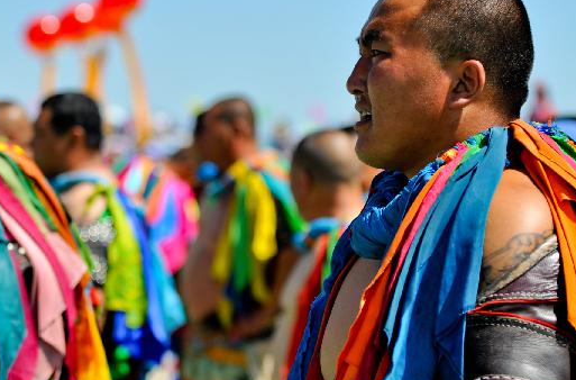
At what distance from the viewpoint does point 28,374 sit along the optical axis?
355 cm

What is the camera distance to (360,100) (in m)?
2.33

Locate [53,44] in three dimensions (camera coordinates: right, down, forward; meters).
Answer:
(-3.61, -2.24, 16.92)

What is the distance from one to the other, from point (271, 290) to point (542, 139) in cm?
459

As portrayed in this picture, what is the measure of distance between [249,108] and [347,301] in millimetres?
5168

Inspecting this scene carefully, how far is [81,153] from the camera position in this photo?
547 centimetres

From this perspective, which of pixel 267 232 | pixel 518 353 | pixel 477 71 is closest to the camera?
pixel 518 353

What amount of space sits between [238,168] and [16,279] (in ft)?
11.8

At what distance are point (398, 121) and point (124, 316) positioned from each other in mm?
3094

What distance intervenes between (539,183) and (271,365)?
482 cm

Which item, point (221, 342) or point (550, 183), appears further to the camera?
point (221, 342)

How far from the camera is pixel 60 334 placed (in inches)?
145

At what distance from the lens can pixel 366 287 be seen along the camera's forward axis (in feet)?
7.06

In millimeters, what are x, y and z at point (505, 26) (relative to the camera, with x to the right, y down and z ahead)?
(450, -338, 2248)

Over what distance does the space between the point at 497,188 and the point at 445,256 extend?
0.18 meters

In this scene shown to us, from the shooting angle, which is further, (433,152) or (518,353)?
(433,152)

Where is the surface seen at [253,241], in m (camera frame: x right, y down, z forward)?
(-0.21, 0.31, 6.62)

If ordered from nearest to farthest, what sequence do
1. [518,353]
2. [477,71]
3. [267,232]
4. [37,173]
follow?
[518,353] → [477,71] → [37,173] → [267,232]

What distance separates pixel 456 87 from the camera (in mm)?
2211

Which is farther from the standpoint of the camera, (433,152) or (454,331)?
(433,152)

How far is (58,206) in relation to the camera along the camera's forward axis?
3.99 metres

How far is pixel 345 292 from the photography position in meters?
2.28

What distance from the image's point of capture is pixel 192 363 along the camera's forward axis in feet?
23.1
